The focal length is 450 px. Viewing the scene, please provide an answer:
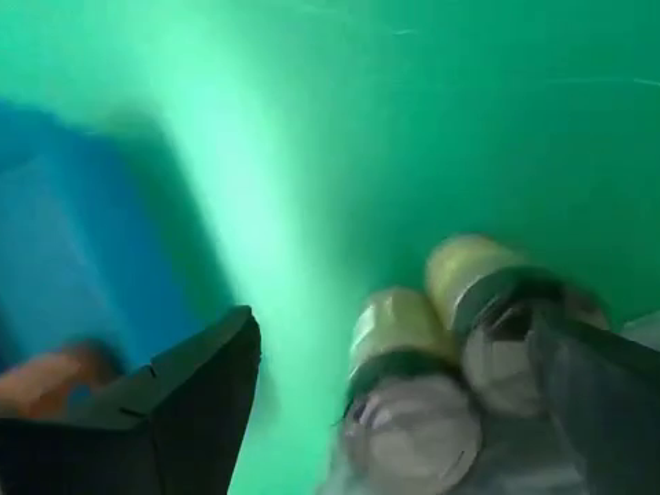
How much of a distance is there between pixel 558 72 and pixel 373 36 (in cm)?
9.1

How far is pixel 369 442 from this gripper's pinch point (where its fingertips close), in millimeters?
39

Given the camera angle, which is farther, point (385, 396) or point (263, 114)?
point (263, 114)

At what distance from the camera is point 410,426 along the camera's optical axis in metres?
0.123

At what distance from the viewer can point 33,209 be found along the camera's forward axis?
9.43 inches

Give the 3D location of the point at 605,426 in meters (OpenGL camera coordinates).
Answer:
(0.049, -0.032, -0.075)

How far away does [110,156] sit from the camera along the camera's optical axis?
224 millimetres

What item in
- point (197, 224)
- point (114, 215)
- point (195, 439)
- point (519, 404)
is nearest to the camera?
point (195, 439)

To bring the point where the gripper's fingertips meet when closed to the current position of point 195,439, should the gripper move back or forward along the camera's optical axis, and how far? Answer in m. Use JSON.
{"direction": "back", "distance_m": 0.037}

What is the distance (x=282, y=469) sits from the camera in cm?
25.6

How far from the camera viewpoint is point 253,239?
0.236 metres

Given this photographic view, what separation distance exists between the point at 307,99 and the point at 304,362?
0.138m

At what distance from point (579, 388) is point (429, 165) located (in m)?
0.155

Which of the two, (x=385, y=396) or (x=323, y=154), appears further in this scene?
(x=323, y=154)

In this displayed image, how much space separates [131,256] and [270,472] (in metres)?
0.147

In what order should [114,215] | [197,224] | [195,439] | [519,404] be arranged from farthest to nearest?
[197,224]
[114,215]
[519,404]
[195,439]

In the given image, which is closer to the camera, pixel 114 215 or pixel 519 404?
pixel 519 404

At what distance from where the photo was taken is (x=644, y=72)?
205 millimetres

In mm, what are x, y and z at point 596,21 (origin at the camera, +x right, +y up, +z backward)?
(126, 107, -204)

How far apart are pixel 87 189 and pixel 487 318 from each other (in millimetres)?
165

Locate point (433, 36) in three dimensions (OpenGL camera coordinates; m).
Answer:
(0.050, 0.101, -0.211)

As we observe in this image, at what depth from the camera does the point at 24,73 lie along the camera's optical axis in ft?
0.759

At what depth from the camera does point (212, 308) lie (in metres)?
0.244

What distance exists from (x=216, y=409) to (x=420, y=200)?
168 mm

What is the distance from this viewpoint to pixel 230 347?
0.084 m

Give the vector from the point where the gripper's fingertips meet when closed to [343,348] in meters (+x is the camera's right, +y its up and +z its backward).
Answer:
(-0.008, -0.035, -0.133)

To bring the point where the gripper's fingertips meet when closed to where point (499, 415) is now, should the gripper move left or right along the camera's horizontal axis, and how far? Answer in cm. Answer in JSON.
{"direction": "right", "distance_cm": 3.3}
